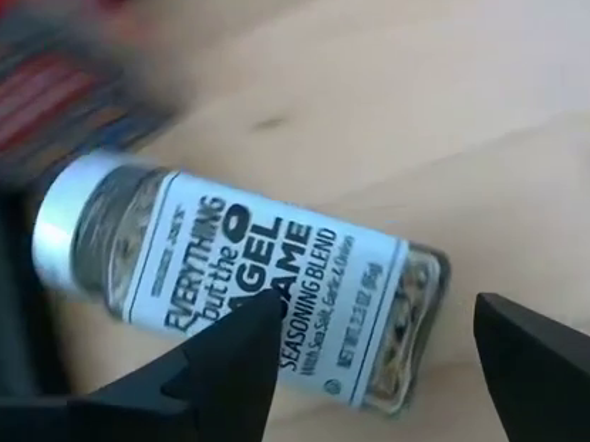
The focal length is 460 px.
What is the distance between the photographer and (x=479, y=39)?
14.1 centimetres

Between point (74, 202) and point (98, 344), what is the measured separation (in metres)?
0.067

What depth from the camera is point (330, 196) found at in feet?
0.487

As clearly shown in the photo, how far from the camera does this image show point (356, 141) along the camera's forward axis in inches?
5.81

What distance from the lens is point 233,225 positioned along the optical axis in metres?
0.112

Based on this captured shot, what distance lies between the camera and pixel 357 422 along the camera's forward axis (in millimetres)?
141

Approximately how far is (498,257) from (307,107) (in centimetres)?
7.7

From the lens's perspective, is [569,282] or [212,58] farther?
[212,58]

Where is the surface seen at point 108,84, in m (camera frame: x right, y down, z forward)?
(-0.054, -0.040, 0.138)

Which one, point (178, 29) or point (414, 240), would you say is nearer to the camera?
point (414, 240)

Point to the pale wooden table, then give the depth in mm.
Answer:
(545, 130), 135 mm

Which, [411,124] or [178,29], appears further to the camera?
[178,29]

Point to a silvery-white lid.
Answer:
(67, 221)

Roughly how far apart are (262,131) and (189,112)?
0.089 ft

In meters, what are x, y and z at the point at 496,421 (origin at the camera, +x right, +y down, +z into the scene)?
(0.060, 0.060, 0.132)

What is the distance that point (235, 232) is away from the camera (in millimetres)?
112

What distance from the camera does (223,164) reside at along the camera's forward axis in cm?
15.7

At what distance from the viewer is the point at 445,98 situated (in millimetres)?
142

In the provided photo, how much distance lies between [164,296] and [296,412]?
6.3 cm
